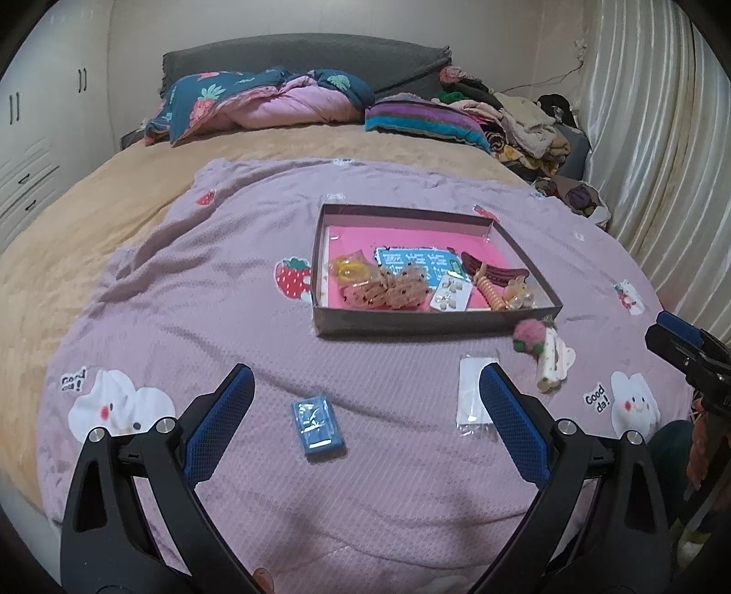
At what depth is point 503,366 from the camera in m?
0.266

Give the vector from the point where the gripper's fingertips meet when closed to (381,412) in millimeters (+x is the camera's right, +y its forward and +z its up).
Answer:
(14, 90, -67)

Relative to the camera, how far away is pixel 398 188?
0.572m

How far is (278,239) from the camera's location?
381 mm

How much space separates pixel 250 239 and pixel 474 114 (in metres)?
1.642

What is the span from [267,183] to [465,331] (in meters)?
0.471

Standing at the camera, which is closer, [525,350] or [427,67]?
[525,350]

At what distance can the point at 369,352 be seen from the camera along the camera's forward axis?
0.266m

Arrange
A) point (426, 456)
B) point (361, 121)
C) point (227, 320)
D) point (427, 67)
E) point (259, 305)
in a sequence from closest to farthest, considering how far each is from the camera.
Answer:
point (426, 456)
point (227, 320)
point (259, 305)
point (361, 121)
point (427, 67)

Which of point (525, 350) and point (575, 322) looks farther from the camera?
point (575, 322)

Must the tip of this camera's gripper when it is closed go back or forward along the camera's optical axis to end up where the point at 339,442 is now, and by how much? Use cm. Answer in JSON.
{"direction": "forward", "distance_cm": 5.3}

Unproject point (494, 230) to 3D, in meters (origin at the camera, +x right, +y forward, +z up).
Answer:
(0.231, 0.457, 0.107)

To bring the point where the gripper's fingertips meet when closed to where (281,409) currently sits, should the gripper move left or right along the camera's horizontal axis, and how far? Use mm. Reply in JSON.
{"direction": "left", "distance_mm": 69}

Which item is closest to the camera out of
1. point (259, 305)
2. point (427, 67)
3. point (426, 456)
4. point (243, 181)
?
point (426, 456)

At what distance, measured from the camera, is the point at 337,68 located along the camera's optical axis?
59.59 inches

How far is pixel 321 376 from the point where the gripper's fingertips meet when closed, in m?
0.121

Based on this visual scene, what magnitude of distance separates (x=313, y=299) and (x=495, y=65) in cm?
252.0

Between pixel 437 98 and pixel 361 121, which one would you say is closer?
pixel 361 121

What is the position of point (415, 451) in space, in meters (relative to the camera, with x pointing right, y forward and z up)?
(0.041, 0.198, -0.129)

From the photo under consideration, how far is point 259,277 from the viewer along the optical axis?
0.326m

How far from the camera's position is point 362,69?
1.534 metres

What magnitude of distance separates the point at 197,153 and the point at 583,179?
2.304 meters

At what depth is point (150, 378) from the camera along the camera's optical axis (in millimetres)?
206

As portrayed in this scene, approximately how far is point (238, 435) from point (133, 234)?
448mm

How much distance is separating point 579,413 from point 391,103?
4.379ft

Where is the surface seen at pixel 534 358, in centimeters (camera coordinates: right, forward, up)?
(19.6, 27.5, -7.8)

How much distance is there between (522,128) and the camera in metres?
1.385
